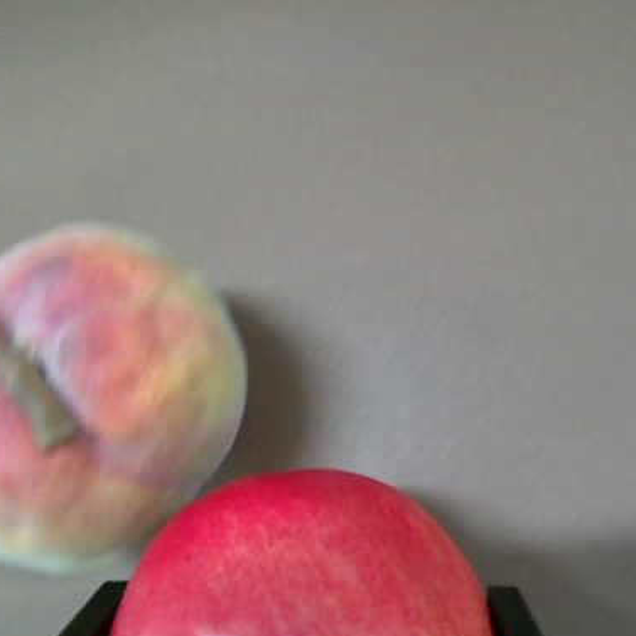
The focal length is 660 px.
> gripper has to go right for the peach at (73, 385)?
no
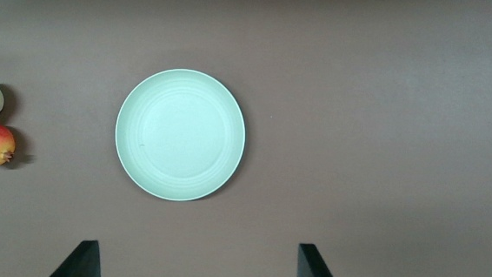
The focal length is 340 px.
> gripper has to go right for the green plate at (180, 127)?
no
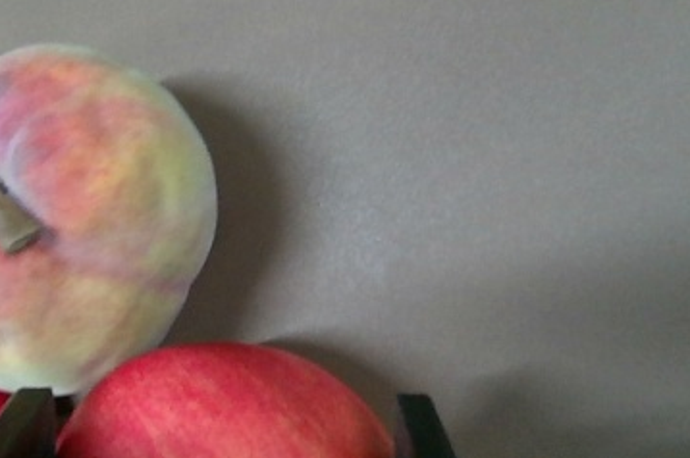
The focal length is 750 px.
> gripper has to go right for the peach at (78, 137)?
no
